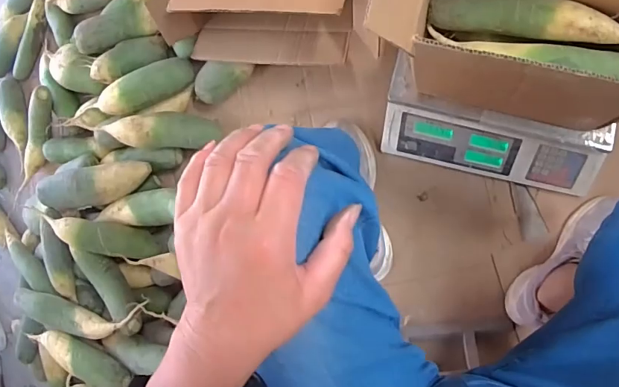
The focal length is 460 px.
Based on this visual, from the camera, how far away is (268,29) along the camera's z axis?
691 mm

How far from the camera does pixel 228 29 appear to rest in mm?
696

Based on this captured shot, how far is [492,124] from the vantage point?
0.591 meters

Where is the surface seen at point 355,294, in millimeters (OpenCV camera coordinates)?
(30, 72, 322)

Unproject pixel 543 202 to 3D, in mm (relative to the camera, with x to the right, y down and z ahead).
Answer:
(367, 22, 665)

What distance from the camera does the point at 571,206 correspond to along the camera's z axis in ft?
2.129

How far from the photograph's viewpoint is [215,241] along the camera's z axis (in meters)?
0.240

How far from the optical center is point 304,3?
1.783ft

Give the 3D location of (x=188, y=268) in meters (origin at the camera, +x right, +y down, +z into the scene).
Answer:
(-0.069, 0.043, 0.252)

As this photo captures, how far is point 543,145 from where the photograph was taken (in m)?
0.593

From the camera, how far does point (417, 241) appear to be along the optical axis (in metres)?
0.711

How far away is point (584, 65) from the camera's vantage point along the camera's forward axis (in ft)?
1.361

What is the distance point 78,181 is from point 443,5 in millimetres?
614

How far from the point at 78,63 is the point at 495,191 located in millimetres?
755
